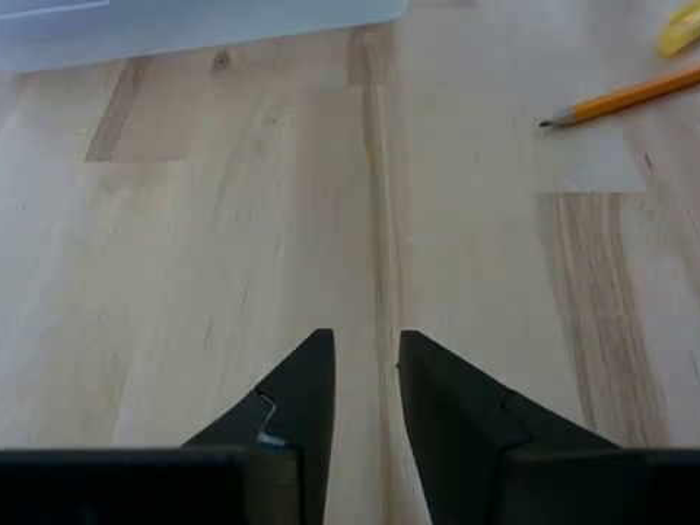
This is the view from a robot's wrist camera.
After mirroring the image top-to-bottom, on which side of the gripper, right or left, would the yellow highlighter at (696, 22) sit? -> right
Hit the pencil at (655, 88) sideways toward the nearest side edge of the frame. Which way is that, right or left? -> right
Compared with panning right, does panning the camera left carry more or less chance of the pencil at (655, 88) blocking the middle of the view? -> less
